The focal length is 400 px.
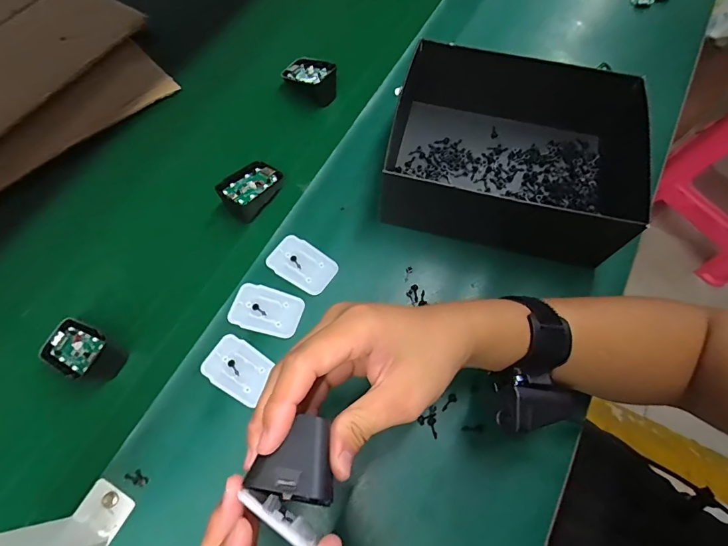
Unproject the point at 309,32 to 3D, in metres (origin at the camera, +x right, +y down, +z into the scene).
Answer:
(-0.078, -0.345, 0.580)

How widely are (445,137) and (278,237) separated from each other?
22.9cm

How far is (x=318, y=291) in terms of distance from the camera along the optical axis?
0.40 meters

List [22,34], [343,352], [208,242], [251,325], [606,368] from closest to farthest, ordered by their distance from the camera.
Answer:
[343,352] → [606,368] → [251,325] → [208,242] → [22,34]

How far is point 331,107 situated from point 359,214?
0.17m

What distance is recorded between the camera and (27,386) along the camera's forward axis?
0.38 metres

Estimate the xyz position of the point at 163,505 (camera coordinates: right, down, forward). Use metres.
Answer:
(-0.165, 0.191, 0.333)

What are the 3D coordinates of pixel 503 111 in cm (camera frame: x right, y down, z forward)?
(16.8, -19.4, 48.8)

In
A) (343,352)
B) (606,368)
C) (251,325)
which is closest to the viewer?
(343,352)

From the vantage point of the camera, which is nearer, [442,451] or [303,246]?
[442,451]

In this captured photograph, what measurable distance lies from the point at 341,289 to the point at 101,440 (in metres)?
0.25

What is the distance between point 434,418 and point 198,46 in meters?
0.58

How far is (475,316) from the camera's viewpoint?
0.28 meters

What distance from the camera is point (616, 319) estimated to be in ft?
1.01

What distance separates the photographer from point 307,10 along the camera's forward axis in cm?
58.8

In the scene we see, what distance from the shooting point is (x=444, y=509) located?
1.104ft

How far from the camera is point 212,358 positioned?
378mm

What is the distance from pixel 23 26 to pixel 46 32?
0.03 m

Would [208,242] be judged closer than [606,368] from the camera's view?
No

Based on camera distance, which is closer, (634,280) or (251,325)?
(251,325)

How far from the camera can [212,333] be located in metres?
0.39

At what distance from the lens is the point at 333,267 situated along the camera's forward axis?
41.3 cm

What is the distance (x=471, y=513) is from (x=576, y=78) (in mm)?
435
